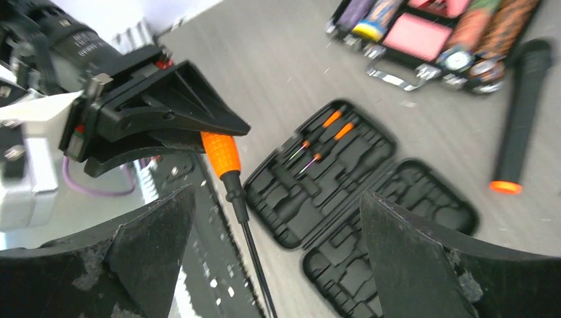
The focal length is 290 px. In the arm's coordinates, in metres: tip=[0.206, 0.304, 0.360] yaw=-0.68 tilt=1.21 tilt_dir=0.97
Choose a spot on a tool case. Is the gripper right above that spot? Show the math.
Tool case: pixel (304, 205)
Spot straight below the gripper: (321, 233)
Error right in the image ≈ -0.027 m
Error up in the image ≈ 0.046 m
Image right, in the arm's axes = (cos(yaw), sin(yaw)) = (cos(-0.68), sin(-0.68)) = (0.778, -0.629)
Image up, in the arm's axes = (-sin(yaw), cos(yaw)) = (0.629, 0.778)
Move = error right × image right + error up × image up = -0.027 × (0.778, -0.629) + 0.046 × (0.629, 0.778) = (0.008, 0.053) m
Goal = tip + move = (0.206, 0.304) + (0.008, 0.053) = (0.214, 0.357) m
Length of the move = √(0.008² + 0.053²) = 0.054 m
Lined up (within 0.02 m)? 0.054 ≥ 0.02, so no
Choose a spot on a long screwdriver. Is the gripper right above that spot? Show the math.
Long screwdriver: pixel (328, 147)
Spot straight below the gripper: (321, 233)
Error right in the image ≈ 0.017 m
Error up in the image ≈ 0.138 m
Image right, in the arm's axes = (cos(yaw), sin(yaw)) = (cos(-0.68), sin(-0.68)) = (0.778, -0.629)
Image up, in the arm's axes = (-sin(yaw), cos(yaw)) = (0.629, 0.778)
Move = error right × image right + error up × image up = 0.017 × (0.778, -0.629) + 0.138 × (0.629, 0.778) = (0.100, 0.097) m
Goal = tip + move = (0.206, 0.304) + (0.100, 0.097) = (0.306, 0.401) m
Length of the move = √(0.100² + 0.097²) = 0.139 m
Lined up (within 0.02 m)? 0.139 ≥ 0.02, so no
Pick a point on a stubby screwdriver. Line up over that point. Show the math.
Stubby screwdriver: pixel (314, 136)
Spot straight below the gripper: (321, 233)
Error right in the image ≈ -0.005 m
Error up in the image ≈ 0.159 m
Image right, in the arm's axes = (cos(yaw), sin(yaw)) = (cos(-0.68), sin(-0.68)) = (0.778, -0.629)
Image up, in the arm's axes = (-sin(yaw), cos(yaw)) = (0.629, 0.778)
Move = error right × image right + error up × image up = -0.005 × (0.778, -0.629) + 0.159 × (0.629, 0.778) = (0.096, 0.127) m
Goal = tip + move = (0.206, 0.304) + (0.096, 0.127) = (0.302, 0.431) m
Length of the move = √(0.096² + 0.127²) = 0.159 m
Lined up to begin with (within 0.02 m)? 0.159 ≥ 0.02, so no
